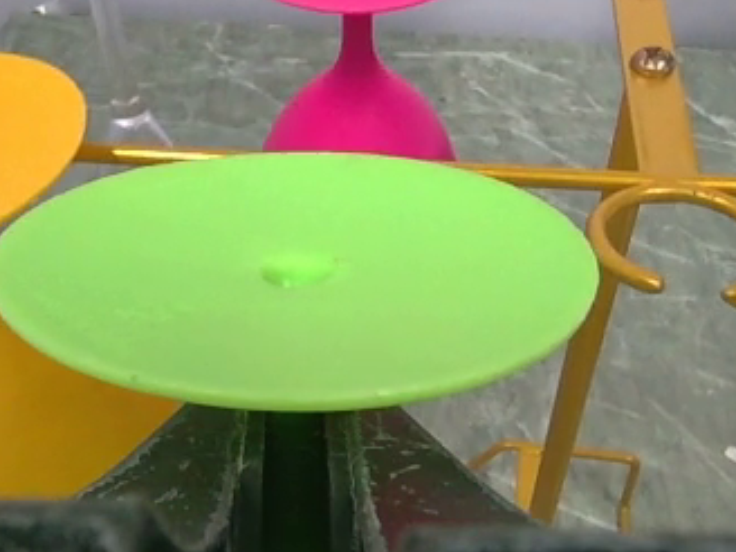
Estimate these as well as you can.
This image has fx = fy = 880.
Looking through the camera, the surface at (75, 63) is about 0.792 metres away.
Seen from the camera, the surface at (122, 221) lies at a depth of 0.120 metres.
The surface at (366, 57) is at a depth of 0.270 metres.
